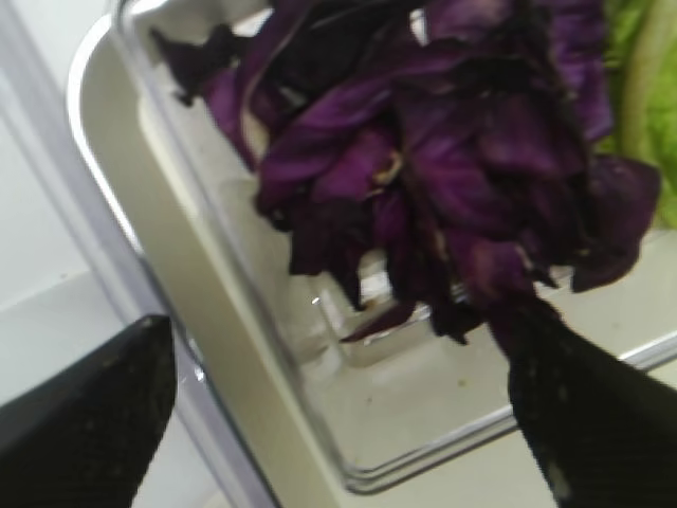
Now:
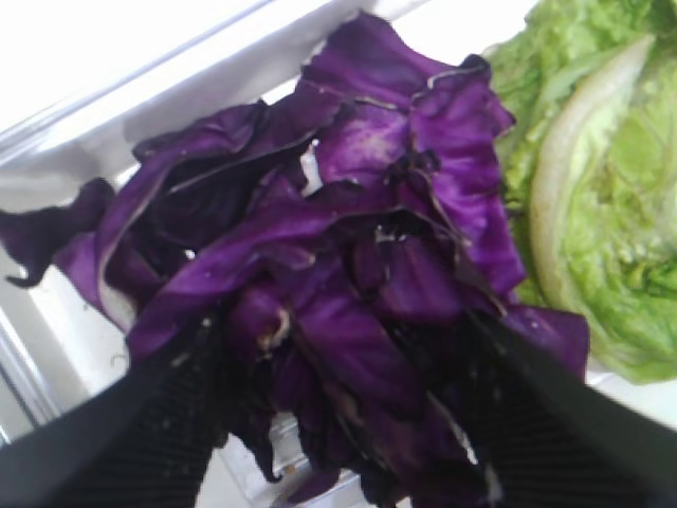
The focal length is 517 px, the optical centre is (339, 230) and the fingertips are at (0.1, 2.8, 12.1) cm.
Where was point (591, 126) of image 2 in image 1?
out of view
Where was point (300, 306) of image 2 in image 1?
[417, 142]
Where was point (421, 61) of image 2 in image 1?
out of view
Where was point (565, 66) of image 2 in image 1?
out of view
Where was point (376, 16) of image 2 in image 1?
out of view
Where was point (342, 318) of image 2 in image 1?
[451, 158]
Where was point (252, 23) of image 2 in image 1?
out of view
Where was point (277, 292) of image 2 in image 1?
[394, 133]
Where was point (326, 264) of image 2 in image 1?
[443, 105]
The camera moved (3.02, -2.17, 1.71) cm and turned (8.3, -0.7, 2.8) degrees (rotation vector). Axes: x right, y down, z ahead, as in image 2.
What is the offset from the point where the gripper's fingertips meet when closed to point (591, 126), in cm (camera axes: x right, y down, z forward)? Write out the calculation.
Same point in image 1: out of view, so can't triangulate
Depth by eye ≈ 11.8 cm
Right of the camera = (x - centre x) × depth / focal length = (591 - 339) × 11.8 / 517 = 5.8 cm
Down from the camera = (y - centre y) × depth / focal length = (126 - 230) × 11.8 / 517 = -2.4 cm
From the fingertips = (right, down, depth) - fingertips = (5.8, -2.4, 11.8) - (0.1, 2.8, 12.1) = (5.7, -5.2, -0.3) cm
Is that point where the fingertips would close? no
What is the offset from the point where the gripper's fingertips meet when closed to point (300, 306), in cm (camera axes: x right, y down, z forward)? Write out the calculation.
Same point in image 1: (417, 142)
Lens distortion: small
With the camera's turn undone = (417, 142) rotated by (-8.3, 0.7, -2.8) degrees = (420, 214)
Parallax in x = 420 - 300 = 120 px
Pixels from centre = 420 - 339 = 81 px
Depth = (focal length × move right - pixels from centre × move ahead) / parallax = (517 × 3.02 - 81 × 1.71) / 120 = (1561.34 - 138.51) / 120 = 1422.83 / 120 = 11.9 cm
Right of the camera = (x - centre x) × depth / focal length = (300 - 339) × 11.9 / 517 = -0.9 cm
Down from the camera = (y - centre y) × depth / focal length = (306 - 230) × 11.9 / 517 = 1.7 cm
From the fingertips = (right, down, depth) - fingertips = (-0.9, 1.7, 11.9) - (0.1, 2.8, 12.1) = (-1.0, -1.1, -0.2) cm
Is that point where the fingertips would close? maybe
